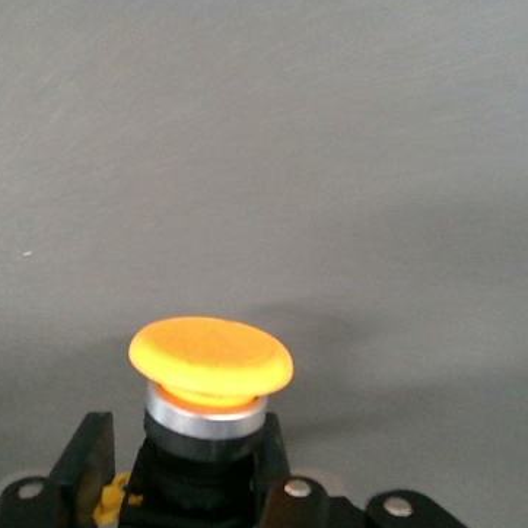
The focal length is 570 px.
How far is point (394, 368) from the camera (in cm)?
19.5
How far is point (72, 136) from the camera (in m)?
0.194
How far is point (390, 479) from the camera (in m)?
0.201
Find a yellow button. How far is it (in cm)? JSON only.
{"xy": [222, 363], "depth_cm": 12.9}
